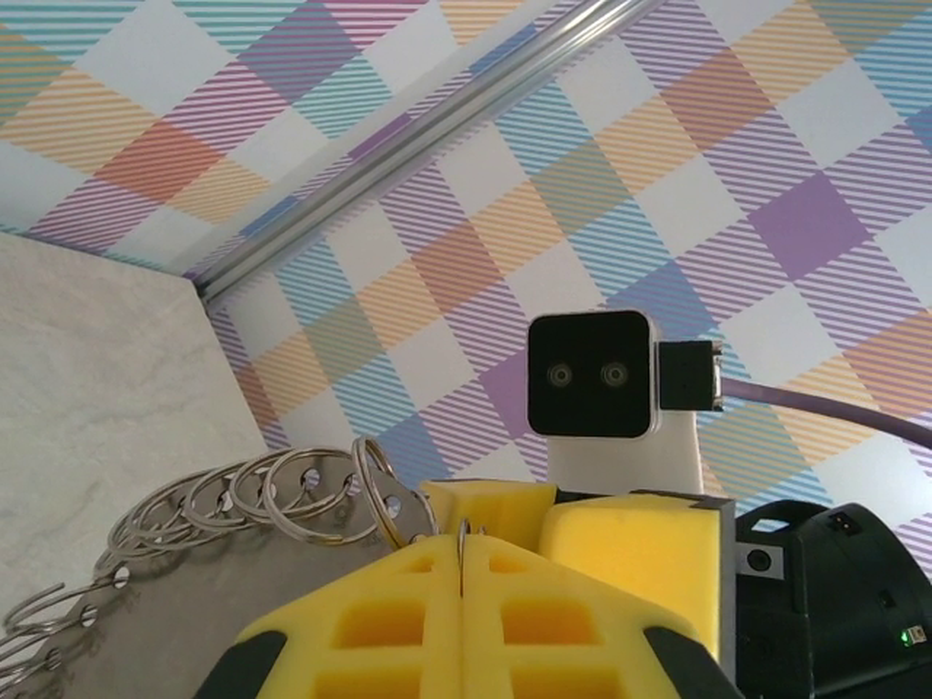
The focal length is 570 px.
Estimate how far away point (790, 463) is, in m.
0.605
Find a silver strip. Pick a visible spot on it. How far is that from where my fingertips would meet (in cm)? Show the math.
Where the fingertips would meet: pixel (462, 567), depth ≈ 9.3 cm
Silver strip: pixel (526, 69), depth ≈ 68.0 cm
Forward = object depth - fingertip depth = 68.0 - 9.3 = 58.7 cm
Right of the fingertips ≈ 8.1 cm
Down from the fingertips ≈ -37.3 cm
Distance = √(forward² + right² + down²) = √(58.7² + 8.1² + (-37.3)²) = 70.0 cm
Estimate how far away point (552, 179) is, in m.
0.690
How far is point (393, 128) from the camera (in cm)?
70.2
